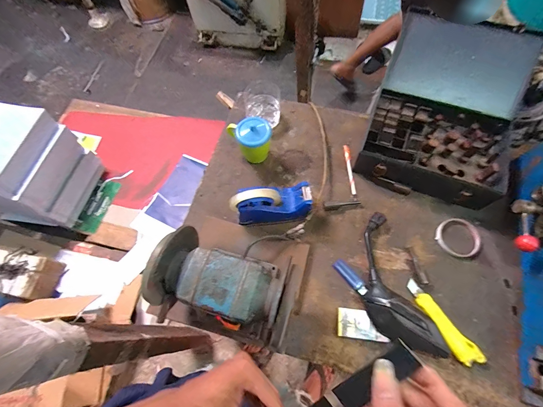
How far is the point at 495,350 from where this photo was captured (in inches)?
19.80

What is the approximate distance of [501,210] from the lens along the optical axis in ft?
1.927

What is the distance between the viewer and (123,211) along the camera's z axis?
137.1 centimetres

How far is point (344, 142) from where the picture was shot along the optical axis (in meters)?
0.685

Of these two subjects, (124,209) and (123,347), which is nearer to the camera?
(123,347)

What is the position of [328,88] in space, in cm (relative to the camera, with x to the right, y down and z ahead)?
(37.0, -74.2, 176.4)

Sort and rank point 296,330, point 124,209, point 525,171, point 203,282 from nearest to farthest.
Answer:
1. point 203,282
2. point 296,330
3. point 525,171
4. point 124,209

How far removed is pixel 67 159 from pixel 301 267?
1.225m

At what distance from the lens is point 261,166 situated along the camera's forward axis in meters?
0.673

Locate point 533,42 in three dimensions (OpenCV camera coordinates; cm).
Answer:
(56.4, -34.7, 58.7)

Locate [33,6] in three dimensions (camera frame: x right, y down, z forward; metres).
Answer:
(-1.615, -1.335, 1.852)

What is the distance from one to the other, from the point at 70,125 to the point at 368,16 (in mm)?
2011

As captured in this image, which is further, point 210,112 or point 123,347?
point 210,112

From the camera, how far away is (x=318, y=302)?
53.6 centimetres

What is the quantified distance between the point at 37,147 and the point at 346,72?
1.611m

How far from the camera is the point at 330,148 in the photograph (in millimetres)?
679

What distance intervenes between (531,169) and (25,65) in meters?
2.825

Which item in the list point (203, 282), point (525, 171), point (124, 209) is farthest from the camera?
point (124, 209)

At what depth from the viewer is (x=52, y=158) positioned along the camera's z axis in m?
1.152

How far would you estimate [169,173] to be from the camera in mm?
1470

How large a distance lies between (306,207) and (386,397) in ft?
1.237

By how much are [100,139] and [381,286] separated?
5.367ft

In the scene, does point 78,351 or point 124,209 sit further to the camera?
point 124,209
